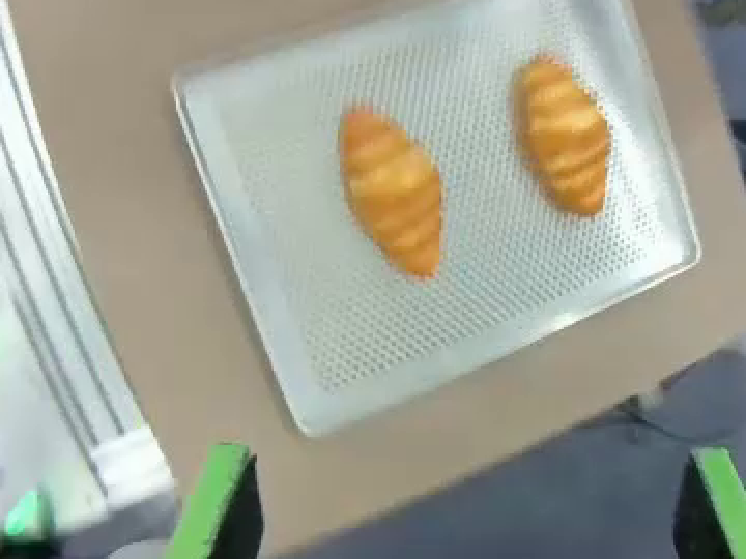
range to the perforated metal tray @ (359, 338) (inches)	23.9
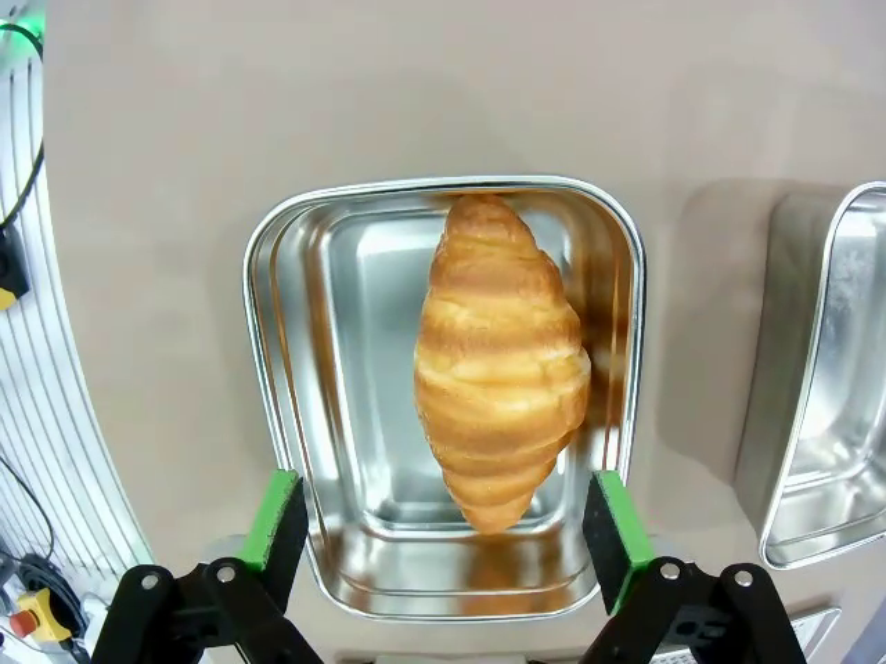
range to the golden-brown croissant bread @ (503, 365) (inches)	6.7
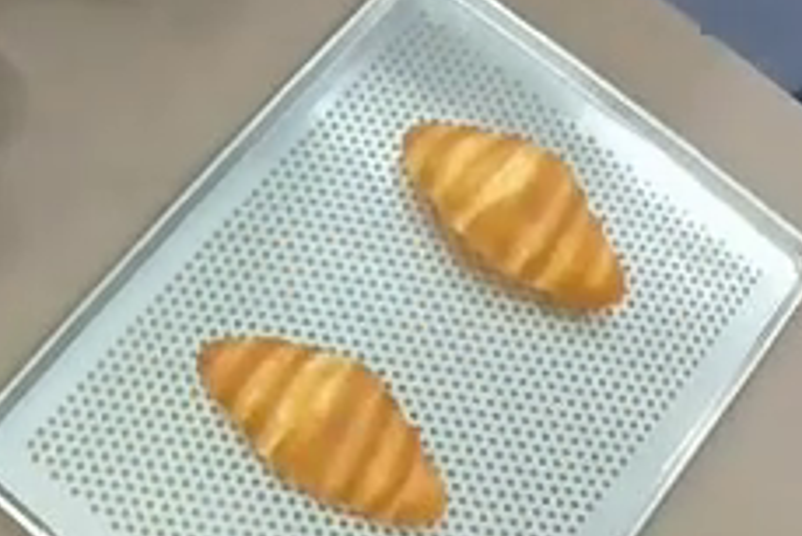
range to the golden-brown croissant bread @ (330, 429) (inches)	24.5
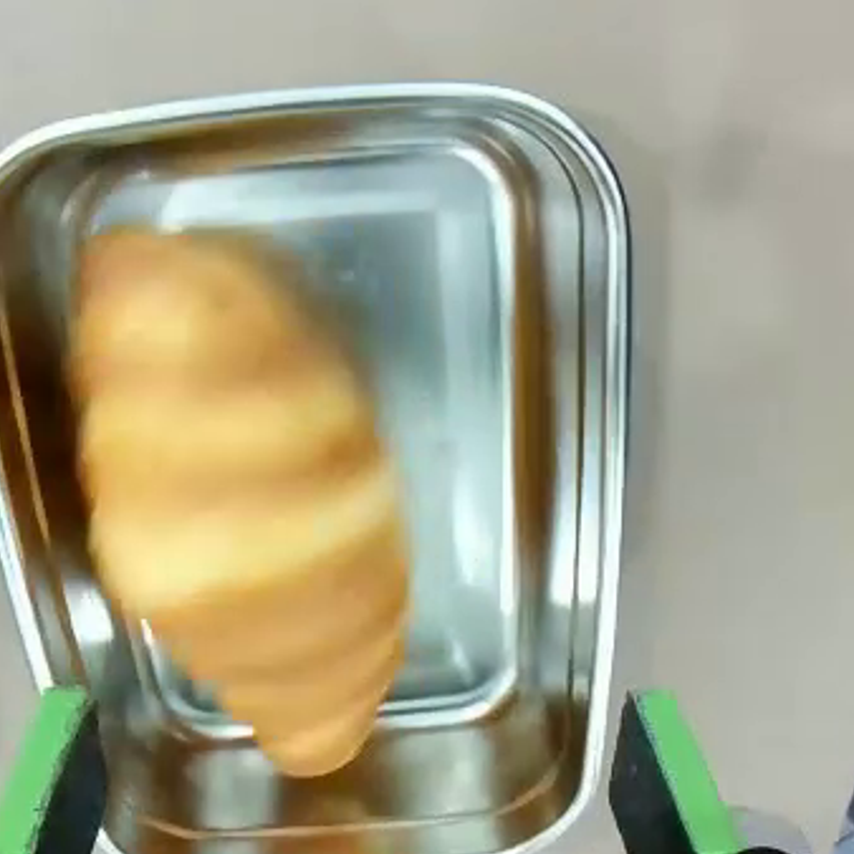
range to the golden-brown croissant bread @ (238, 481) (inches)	6.9
